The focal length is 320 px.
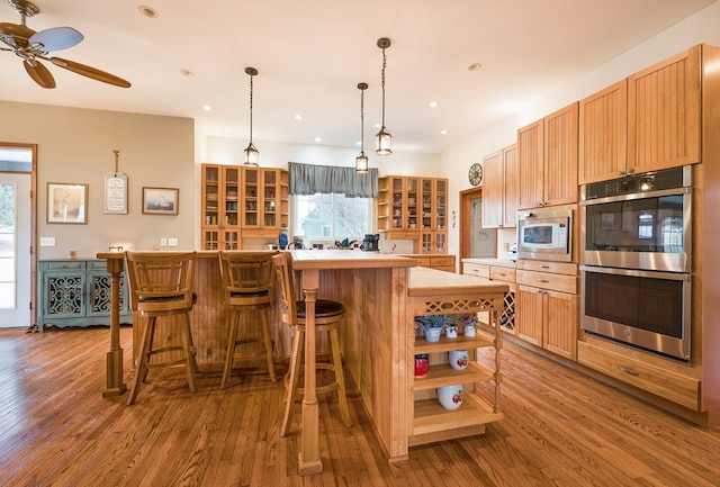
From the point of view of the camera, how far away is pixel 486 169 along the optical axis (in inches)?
186

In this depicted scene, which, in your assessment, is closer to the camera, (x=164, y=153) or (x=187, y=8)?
(x=187, y=8)

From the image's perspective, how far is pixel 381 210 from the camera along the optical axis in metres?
6.38

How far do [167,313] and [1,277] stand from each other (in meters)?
3.93

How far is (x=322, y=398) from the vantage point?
2.36m

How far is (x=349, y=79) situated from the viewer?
3.58 m

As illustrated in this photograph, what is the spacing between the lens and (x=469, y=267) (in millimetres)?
4387

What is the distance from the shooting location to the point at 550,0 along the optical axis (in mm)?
2359

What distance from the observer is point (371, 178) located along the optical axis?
6148 mm

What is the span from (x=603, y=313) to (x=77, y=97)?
630 centimetres

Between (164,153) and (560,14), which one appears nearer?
(560,14)

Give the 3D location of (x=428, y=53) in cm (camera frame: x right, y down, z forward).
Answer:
(66, -183, 306)

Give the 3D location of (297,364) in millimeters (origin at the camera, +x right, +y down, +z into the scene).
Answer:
(-373, 726, 1901)

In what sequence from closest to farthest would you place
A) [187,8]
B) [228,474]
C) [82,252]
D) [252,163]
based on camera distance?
[228,474]
[187,8]
[252,163]
[82,252]

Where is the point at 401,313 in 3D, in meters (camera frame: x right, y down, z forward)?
(0.22, 0.37, 1.69)

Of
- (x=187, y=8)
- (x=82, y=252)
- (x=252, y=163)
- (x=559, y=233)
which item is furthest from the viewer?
(x=82, y=252)

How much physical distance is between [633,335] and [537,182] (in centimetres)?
170

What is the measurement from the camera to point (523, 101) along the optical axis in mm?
4172

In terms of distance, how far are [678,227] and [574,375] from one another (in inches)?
58.9

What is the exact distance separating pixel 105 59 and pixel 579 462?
5.05 metres

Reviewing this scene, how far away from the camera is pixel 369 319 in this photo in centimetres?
211

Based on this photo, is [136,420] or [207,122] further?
[207,122]

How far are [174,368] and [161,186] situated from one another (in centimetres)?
295
